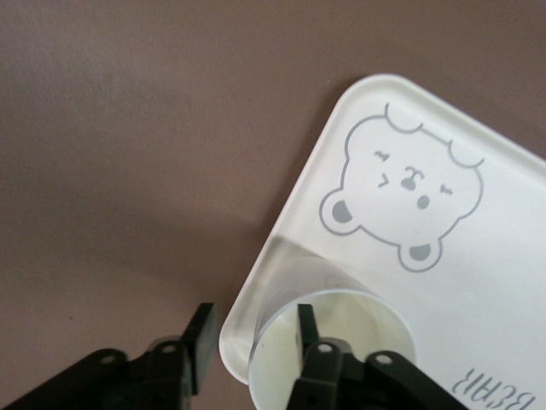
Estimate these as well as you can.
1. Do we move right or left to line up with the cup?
right
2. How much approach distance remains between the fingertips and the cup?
4.7 centimetres
